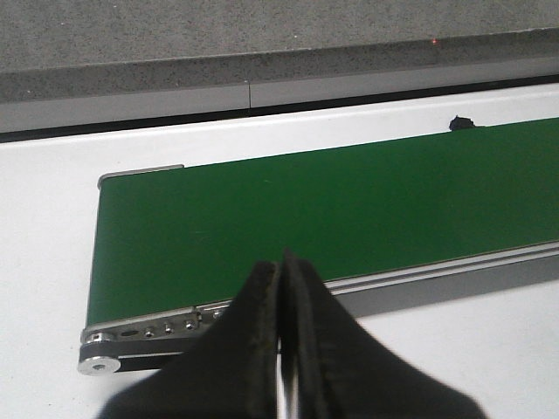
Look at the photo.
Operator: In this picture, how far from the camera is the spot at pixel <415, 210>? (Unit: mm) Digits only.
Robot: 380
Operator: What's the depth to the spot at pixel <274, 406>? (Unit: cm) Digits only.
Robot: 6.7
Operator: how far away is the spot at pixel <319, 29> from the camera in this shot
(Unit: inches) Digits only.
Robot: 21.6
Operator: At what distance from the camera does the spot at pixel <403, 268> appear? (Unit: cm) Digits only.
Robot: 34.1
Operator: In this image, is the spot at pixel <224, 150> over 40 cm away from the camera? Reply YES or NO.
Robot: YES.
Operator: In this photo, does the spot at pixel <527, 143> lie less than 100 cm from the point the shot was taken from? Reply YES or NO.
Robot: YES.
